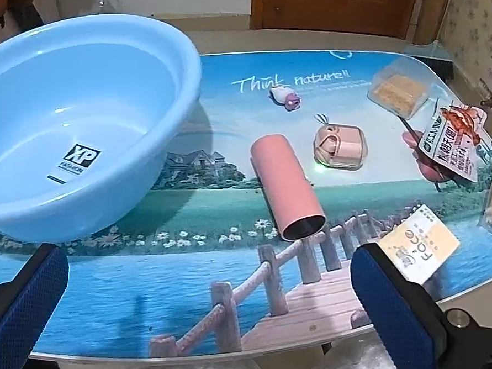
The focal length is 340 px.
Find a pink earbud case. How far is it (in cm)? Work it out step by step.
Pixel: (337, 145)
Edge pixels: (338, 169), (343, 124)
Size in pixels = √((343 − 338)² + (169 − 124)²) = 45 px
Physical size ≈ 4.1 cm
Distance from the camera = focal length × physical size / size in pixels = 340 × 4.1 / 45 = 31.0 cm
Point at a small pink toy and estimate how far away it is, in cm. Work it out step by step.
Pixel: (286, 97)
Edge pixels: (272, 86), (297, 108)
Size in pixels = √((297 − 272)² + (108 − 86)²) = 33 px
Physical size ≈ 3.7 cm
Distance from the camera = focal length × physical size / size in pixels = 340 × 3.7 / 33 = 38.1 cm
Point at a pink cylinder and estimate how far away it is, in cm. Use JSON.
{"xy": [287, 188], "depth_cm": 24.8}
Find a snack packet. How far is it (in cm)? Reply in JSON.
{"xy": [453, 141], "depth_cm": 31.1}
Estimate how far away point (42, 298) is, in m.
0.084
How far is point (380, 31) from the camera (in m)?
1.668
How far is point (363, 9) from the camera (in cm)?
158.2
